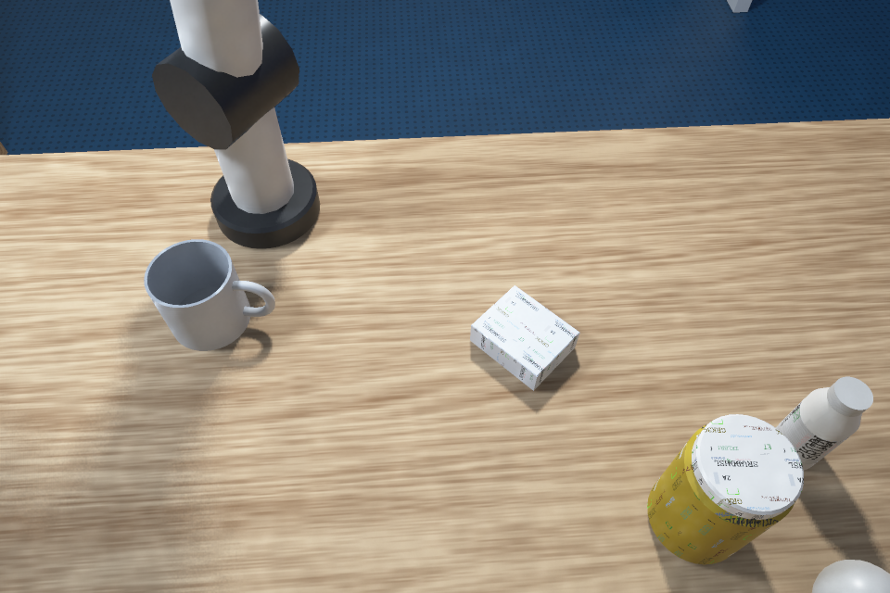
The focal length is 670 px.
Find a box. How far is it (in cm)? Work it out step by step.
Position in the image: (524, 336)
Edges: (489, 308), (559, 363)
Size in pixels = √((559 - 489)² + (363 - 308)²) = 89 px
Real size ≈ 9.0 cm
Depth = focal length × real size / size in pixels = 670 × 9.0 / 89 = 67.8 cm
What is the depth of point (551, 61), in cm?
200.4
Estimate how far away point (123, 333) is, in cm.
70.2
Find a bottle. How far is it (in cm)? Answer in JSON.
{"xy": [826, 419], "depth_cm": 55.4}
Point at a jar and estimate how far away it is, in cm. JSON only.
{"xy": [725, 488], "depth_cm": 47.2}
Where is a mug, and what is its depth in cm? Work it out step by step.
Position in the image: (194, 283)
Edges: (170, 245), (238, 335)
Size in pixels = √((238 - 170)² + (335 - 245)²) = 113 px
Real size ≈ 11.3 cm
Depth = focal length × real size / size in pixels = 670 × 11.3 / 113 = 67.0 cm
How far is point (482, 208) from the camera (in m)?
0.806
